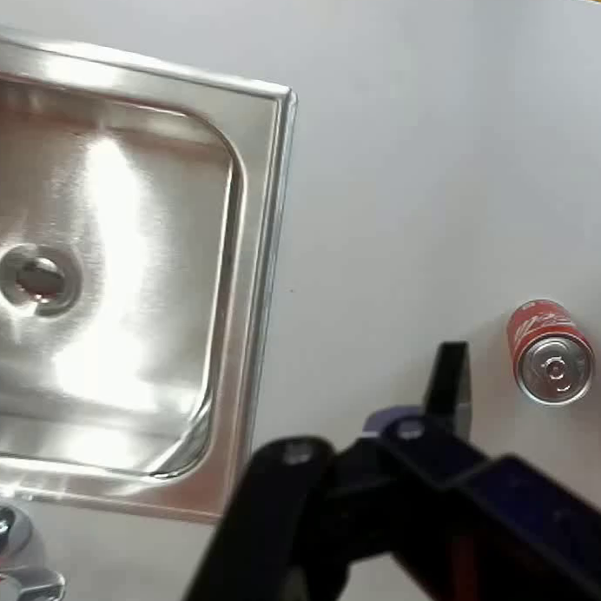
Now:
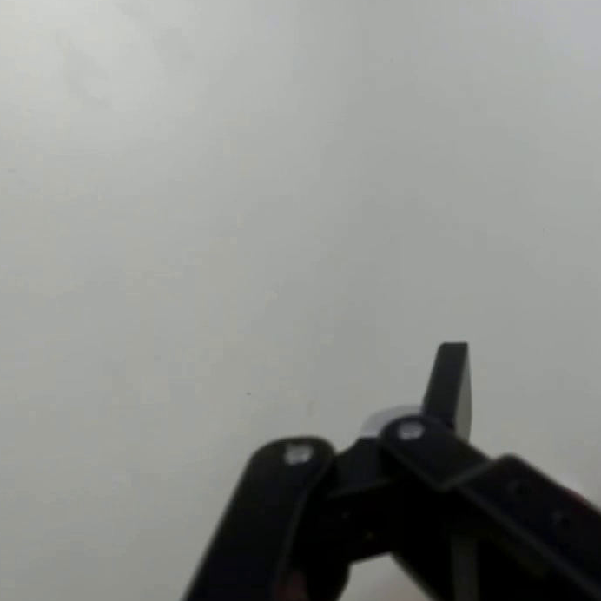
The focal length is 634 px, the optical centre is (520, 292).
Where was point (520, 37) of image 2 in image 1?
[567, 82]
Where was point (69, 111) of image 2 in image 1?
[347, 93]
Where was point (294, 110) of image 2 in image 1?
[453, 105]
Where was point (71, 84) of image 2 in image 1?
[350, 80]
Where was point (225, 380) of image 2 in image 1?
[406, 232]
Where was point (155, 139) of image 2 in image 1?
[386, 112]
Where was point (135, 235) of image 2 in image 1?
[372, 158]
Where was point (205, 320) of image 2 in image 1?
[400, 202]
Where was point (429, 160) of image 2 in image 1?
[515, 137]
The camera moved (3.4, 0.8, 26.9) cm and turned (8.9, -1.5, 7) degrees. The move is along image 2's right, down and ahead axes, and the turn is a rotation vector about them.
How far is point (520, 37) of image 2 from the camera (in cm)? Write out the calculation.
In image 1: (567, 82)
Lens distortion: small
With the camera's turn undone = (567, 82) rotated by (-8.9, 1.5, -7) degrees = (562, 181)
Shift in y = 181 - 37 = 144 px
Pixels from centre = 181 - 292 = -111 px
Depth = (focal length * move down - pixels from centre * move ahead) / shift = (634 * 0.8 - (-111) * 26.9) / 144 = (507.2 - (-2985.9)) / 144 = 3493.1 / 144 = 24.3 cm
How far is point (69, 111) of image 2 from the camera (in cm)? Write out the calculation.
In image 1: (347, 93)
Lens distortion: small
With the camera's turn undone = (347, 93) rotated by (-8.9, 1.5, -7) degrees = (354, 218)
Shift in x = 354 - 69 = 285 px
Pixels from centre = 354 - 520 = -166 px
Depth = (focal length * move right - pixels from centre * move ahead) / shift = (634 * 3.4 - (-166) * 26.9) / 285 = (2155.6 - (-4465.4)) / 285 = 6621 / 285 = 23.2 cm
